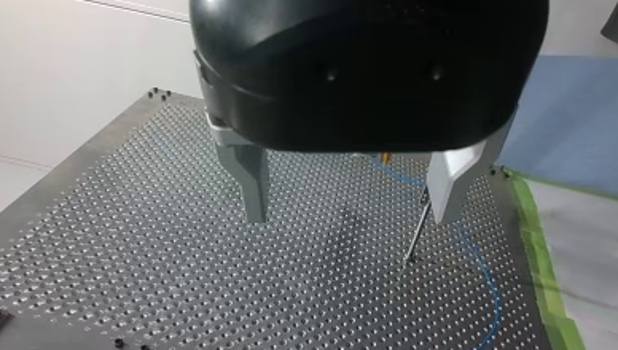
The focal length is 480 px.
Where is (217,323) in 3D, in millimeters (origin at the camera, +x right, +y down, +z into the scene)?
(-112, 181, 584)

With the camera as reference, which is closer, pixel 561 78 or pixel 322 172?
pixel 322 172

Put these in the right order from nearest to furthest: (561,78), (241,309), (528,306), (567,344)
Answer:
1. (241,309)
2. (567,344)
3. (528,306)
4. (561,78)

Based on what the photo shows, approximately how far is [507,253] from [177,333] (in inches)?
21.58

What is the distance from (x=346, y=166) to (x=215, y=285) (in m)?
0.421

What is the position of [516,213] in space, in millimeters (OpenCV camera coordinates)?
(398, 75, 925)

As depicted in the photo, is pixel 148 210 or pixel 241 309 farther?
pixel 148 210

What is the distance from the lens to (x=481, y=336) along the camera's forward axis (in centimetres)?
64.1

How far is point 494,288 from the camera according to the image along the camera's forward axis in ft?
2.377

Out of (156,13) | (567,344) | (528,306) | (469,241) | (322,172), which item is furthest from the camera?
(156,13)

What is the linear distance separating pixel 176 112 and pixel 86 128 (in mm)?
879

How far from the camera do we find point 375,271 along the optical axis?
716 mm

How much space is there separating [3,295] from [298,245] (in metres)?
0.383

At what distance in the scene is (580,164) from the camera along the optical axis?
3.935 feet

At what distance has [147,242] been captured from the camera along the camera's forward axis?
68.4cm

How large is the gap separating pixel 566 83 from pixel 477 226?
0.718m

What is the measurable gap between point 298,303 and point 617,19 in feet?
4.544

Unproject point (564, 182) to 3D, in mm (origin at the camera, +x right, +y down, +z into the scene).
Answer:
(621, 18, 1177)

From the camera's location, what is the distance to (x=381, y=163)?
3.307 ft

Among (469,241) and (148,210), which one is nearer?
(148,210)

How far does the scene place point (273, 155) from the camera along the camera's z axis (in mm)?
957

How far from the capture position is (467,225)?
2.835 ft

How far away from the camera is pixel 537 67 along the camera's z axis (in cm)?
138.5
